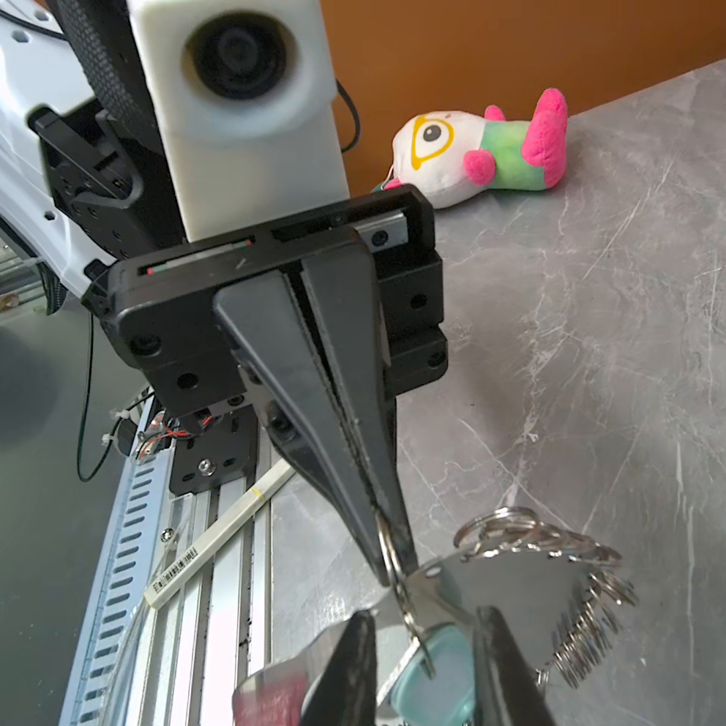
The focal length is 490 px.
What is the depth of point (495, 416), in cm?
36.4
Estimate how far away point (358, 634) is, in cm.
8.5
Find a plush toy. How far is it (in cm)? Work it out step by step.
Position in the image: (457, 155)
Edge pixels: (391, 170), (565, 135)
Size in the image = √((565 - 391)² + (170 - 135)²) = 177 px
Physical size ≈ 18.0 cm
Depth = focal length × physical size / size in the image = 490 × 18.0 / 177 = 49.8 cm
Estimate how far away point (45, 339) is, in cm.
59.4
